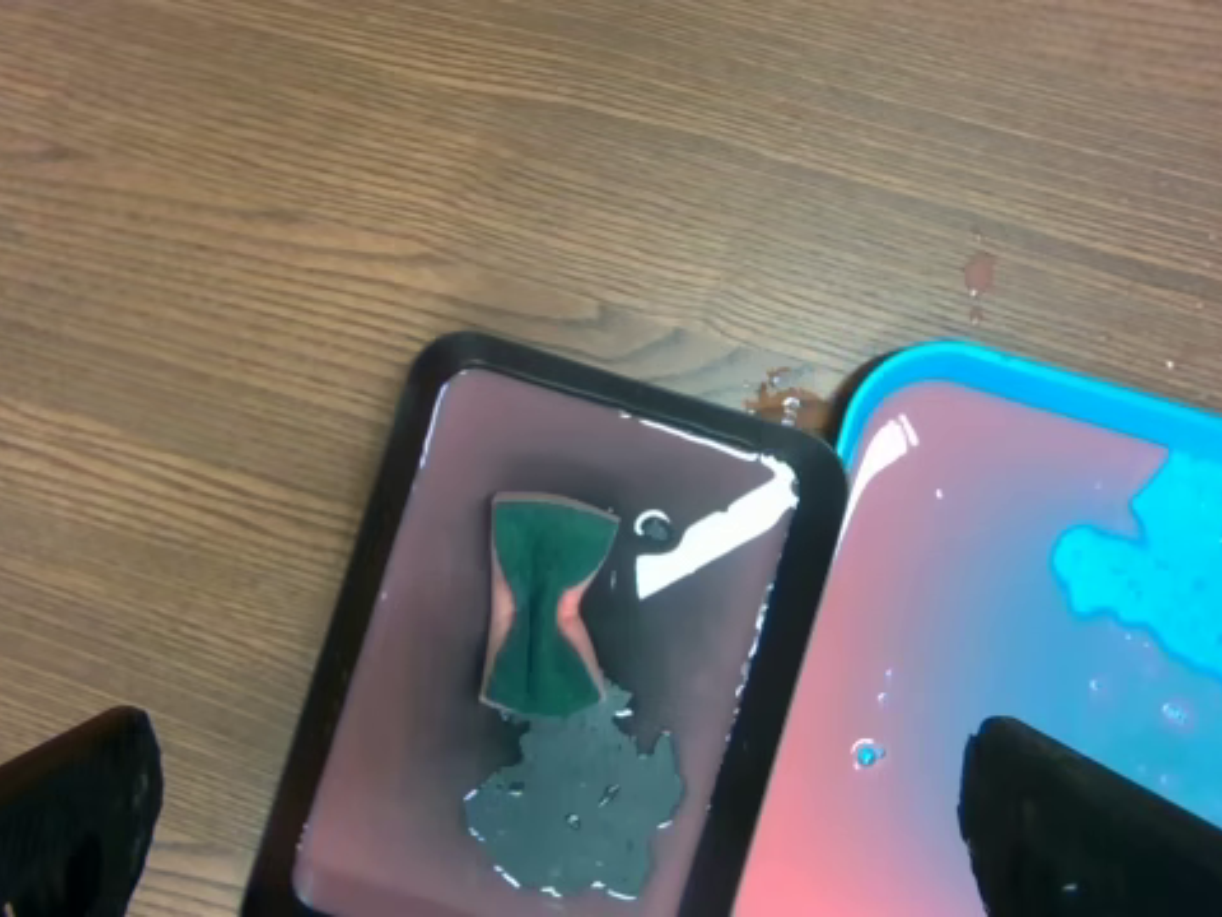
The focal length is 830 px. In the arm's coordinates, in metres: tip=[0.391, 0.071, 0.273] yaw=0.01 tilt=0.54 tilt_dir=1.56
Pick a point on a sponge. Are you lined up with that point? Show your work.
Sponge: pixel (551, 599)
Where the gripper would land: (550, 589)
Error right in the picture ≈ 0.000 m
Error up in the picture ≈ -0.005 m
Picture right, in the arm's axes = (cos(yaw), sin(yaw)) = (cos(0.01), sin(0.01)) = (1.000, 0.010)
Picture up, in the arm's axes = (-sin(yaw), cos(yaw)) = (-0.010, 1.000)
Move = error right * picture right + error up * picture up = 0.000 * (1.000, 0.010) + (-0.005) * (-0.010, 1.000) = (0.000, -0.005) m
Target = tip + move = (0.391, 0.071) + (0.000, -0.005) = (0.391, 0.066) m
Distance to move = sqrt(0.000^2 + (-0.005)^2) = 0.005 m
Lined up (within 0.02 m)? 0.005 < 0.02, so yes
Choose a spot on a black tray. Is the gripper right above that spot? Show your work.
Black tray: pixel (380, 635)
Where the gripper would land: (550, 589)
Error right in the picture ≈ -0.075 m
Error up in the picture ≈ -0.023 m
Picture right, in the arm's axes = (cos(yaw), sin(yaw)) = (cos(0.01), sin(0.01)) = (1.000, 0.010)
Picture up, in the arm's axes = (-sin(yaw), cos(yaw)) = (-0.010, 1.000)
Move = error right * picture right + error up * picture up = -0.075 * (1.000, 0.010) + (-0.023) * (-0.010, 1.000) = (-0.075, -0.024) m
Target = tip + move = (0.391, 0.071) + (-0.075, -0.024) = (0.316, 0.047) m
Distance to move = sqrt((-0.075)^2 + (-0.024)^2) = 0.079 m
Lined up (within 0.02 m)? 0.079 >= 0.02, so no
